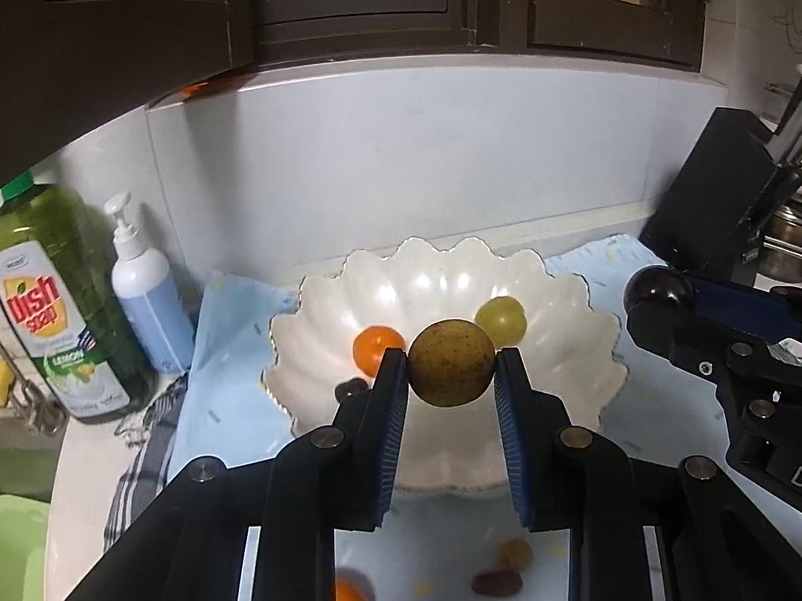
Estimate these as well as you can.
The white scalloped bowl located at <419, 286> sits 43 centimetres from the camera.
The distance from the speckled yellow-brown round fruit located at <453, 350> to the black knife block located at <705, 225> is 45 centimetres.
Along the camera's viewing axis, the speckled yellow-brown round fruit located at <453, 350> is 11 centimetres out.
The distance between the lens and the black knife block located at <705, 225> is 44 centimetres.
